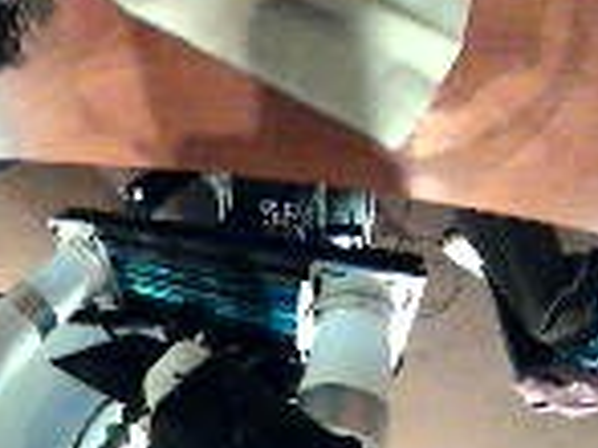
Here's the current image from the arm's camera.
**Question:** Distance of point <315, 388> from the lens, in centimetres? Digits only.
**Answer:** 27.1

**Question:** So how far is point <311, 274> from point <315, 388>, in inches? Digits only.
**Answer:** 5.2

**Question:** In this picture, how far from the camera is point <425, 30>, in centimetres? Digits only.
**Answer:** 17.8

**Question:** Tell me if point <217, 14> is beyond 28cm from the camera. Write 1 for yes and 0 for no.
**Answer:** 0

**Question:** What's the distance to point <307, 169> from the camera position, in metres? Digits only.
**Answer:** 0.249

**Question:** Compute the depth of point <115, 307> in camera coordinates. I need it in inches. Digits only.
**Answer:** 19.5

